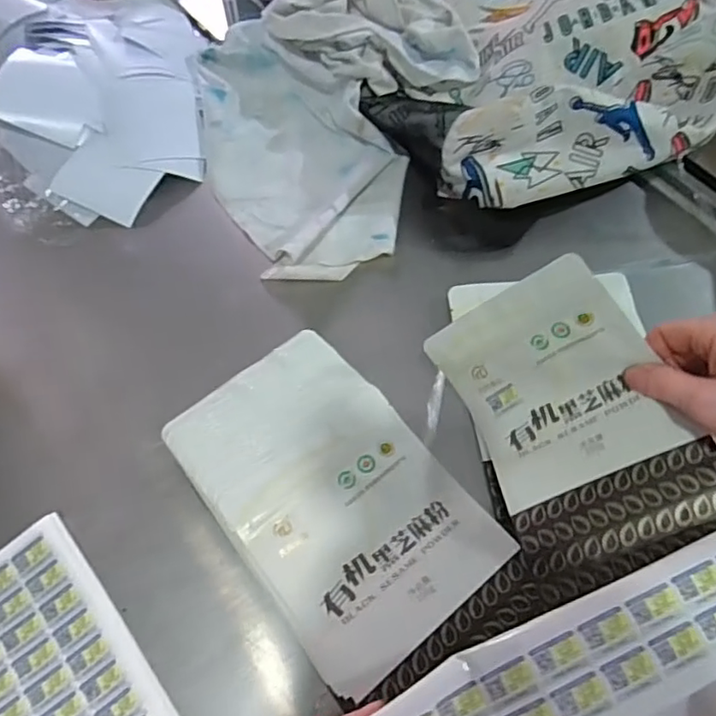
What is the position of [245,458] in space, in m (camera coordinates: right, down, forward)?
(-0.079, 0.070, 0.423)

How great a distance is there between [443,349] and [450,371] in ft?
0.061

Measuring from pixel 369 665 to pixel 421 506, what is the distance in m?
0.103

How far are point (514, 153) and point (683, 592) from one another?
1.246ft

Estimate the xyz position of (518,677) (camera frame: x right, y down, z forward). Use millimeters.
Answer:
(81, 160, 295)

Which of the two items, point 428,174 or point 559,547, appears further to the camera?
point 428,174

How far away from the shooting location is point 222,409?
448mm

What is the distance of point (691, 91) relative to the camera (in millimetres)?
531

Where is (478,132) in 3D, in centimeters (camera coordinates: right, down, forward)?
(10.3, -19.2, 49.9)

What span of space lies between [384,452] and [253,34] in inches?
19.54

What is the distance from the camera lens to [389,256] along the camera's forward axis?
0.553 metres

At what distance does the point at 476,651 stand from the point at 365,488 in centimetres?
13.5

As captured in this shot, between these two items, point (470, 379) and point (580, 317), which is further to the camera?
point (470, 379)

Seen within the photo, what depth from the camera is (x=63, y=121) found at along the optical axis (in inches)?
23.76

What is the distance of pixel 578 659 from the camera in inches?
11.48

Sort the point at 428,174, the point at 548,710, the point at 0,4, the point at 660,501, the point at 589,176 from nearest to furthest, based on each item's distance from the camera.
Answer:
the point at 548,710 → the point at 660,501 → the point at 589,176 → the point at 428,174 → the point at 0,4

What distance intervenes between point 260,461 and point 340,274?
7.85 inches

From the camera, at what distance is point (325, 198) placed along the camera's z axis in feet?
1.916

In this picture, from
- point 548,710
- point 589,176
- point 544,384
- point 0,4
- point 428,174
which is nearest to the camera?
point 548,710

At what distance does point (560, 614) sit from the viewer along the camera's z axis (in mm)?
309

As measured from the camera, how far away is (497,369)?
0.435m

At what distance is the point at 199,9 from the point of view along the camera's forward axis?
66.48 inches
